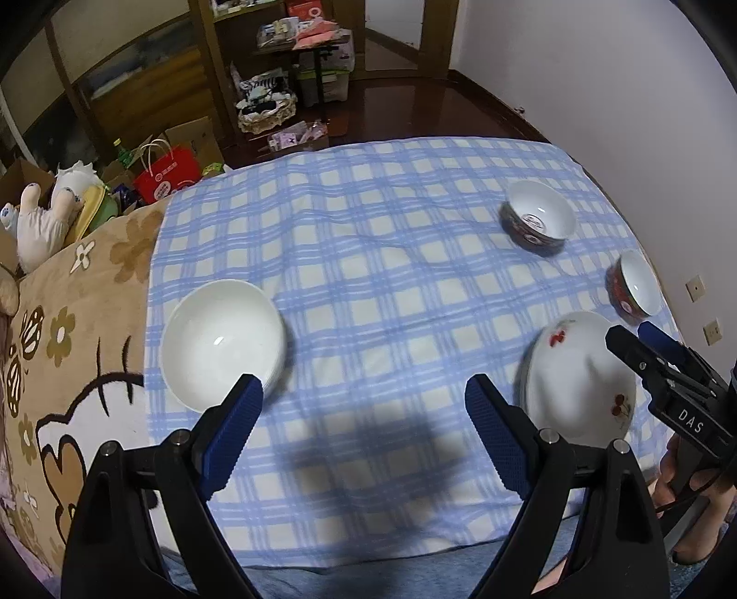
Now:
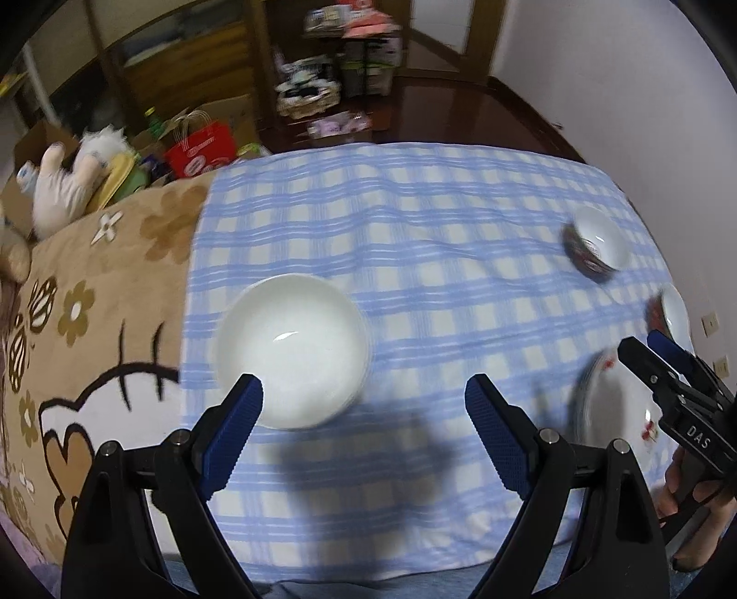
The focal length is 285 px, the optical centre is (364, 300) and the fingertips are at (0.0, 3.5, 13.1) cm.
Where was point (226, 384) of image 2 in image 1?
[173, 384]
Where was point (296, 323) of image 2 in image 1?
[228, 325]
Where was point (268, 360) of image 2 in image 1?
[208, 360]
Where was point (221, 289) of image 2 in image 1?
[173, 301]
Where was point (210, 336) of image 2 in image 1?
[160, 344]
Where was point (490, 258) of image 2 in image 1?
[416, 244]
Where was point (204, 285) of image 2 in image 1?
[160, 299]
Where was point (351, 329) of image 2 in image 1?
[272, 324]
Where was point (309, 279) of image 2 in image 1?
[235, 284]
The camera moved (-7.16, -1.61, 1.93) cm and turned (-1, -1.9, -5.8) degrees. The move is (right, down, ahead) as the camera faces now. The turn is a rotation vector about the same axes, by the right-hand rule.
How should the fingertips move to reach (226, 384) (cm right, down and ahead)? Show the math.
In image 1: (173, 384)
Lens distortion: too large to triangulate
Estimated depth ≈ 21.0 cm
Right of the camera ≈ -11.5 cm
Down from the camera ≈ 7.0 cm
Offset = (right, down, depth) - fingertips = (-11.5, 7.0, 21.0) - (0.0, 3.5, 13.1) = (-11.5, 3.5, 7.9) cm
Is that point where the fingertips would close? no
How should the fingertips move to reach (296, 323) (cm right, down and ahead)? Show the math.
In image 1: (228, 325)
Lens distortion: too large to triangulate
Estimated depth ≈ 27.7 cm
Right of the camera = (x - centre x) * depth / focal length = (296 - 364) * 27.7 / 285 = -6.6 cm
Down from the camera = (y - centre y) * depth / focal length = (323 - 300) * 27.7 / 285 = 2.2 cm
Offset = (right, down, depth) - fingertips = (-6.6, 2.2, 27.7) - (0.0, 3.5, 13.1) = (-6.6, -1.3, 14.6) cm
Is that point where the fingertips would close? no
